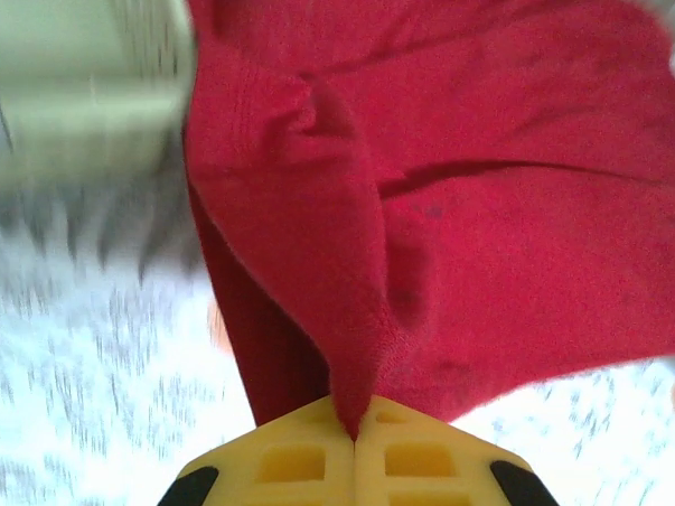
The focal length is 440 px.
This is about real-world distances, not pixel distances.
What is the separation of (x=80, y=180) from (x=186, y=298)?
0.252 ft

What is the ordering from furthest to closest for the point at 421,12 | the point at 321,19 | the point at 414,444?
the point at 421,12 > the point at 321,19 > the point at 414,444

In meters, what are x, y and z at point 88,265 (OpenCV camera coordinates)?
(-0.117, 0.006, 0.206)

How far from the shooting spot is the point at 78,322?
0.649 ft

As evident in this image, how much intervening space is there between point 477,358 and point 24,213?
0.845 feet

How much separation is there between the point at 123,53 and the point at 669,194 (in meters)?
0.455

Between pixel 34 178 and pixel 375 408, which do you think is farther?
pixel 34 178

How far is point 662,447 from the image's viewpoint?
0.357 meters

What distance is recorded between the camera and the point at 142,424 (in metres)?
0.198

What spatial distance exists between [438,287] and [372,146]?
0.334 feet

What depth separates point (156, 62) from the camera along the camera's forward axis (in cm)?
19.4

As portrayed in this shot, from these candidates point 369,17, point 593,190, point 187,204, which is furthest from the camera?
point 593,190

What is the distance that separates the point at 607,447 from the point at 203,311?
1.043ft

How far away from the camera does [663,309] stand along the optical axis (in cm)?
34.6

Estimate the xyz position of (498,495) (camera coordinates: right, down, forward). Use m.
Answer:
(0.021, 0.032, 0.056)

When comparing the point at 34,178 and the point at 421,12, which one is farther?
the point at 421,12

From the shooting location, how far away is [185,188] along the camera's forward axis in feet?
0.772

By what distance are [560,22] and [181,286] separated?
1.360ft

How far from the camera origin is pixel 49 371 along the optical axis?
188 millimetres

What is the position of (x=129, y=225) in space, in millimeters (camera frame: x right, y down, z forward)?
(-104, -14, 218)

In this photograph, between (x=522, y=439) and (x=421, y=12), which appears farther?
(x=421, y=12)

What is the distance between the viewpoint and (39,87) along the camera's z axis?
21.6 cm

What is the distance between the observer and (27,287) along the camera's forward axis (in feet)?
0.632
